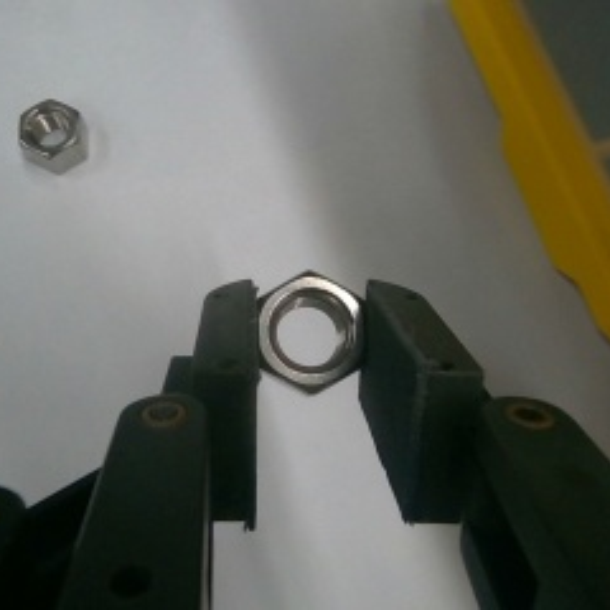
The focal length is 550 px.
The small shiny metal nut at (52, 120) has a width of 0.9 inches.
